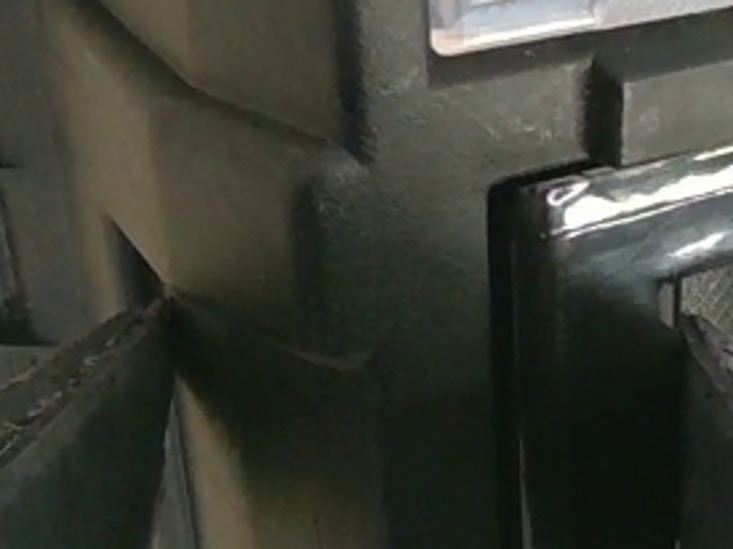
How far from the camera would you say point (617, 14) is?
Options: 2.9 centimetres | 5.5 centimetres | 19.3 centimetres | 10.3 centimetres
10.3 centimetres
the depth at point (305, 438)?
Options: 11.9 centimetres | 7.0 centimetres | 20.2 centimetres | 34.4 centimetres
11.9 centimetres
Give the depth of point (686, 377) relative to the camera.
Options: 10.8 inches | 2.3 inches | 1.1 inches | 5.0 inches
5.0 inches
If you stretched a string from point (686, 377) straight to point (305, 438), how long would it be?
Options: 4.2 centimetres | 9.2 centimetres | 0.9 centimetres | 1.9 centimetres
4.2 centimetres
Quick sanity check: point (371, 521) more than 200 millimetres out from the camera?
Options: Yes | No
No
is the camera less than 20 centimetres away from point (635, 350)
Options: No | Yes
Yes
